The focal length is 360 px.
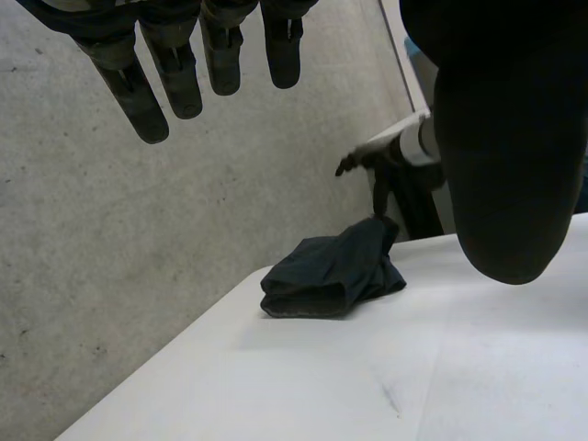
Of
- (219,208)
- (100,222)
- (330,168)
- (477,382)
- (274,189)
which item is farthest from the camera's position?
(330,168)

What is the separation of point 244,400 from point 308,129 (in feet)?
3.508

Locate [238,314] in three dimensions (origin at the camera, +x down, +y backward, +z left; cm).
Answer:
(18.4, -72.9, 11.4)

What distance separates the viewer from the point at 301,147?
4.223 feet

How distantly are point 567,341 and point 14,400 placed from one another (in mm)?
713

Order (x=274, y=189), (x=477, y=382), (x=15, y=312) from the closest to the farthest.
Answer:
(x=477, y=382) < (x=15, y=312) < (x=274, y=189)

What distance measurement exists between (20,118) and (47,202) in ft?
0.481

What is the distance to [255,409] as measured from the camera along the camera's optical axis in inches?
16.81

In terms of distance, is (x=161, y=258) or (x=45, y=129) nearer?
(x=45, y=129)

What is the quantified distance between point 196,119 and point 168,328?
508 mm

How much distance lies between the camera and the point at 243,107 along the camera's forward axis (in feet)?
3.511

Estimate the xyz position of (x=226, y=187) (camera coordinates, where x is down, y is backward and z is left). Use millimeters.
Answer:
(-94, -952, 181)

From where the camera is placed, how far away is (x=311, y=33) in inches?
59.67

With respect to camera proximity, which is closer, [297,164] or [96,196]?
[96,196]

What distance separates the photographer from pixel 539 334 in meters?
0.370

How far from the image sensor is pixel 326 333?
528mm

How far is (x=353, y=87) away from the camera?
5.815 feet

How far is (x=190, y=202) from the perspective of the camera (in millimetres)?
849

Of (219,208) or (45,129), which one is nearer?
(45,129)

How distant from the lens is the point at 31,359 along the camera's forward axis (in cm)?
54.8

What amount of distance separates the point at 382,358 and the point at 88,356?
497 millimetres

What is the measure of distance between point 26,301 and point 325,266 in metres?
0.471

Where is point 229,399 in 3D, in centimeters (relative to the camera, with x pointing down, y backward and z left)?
(22.9, -46.6, 8.5)
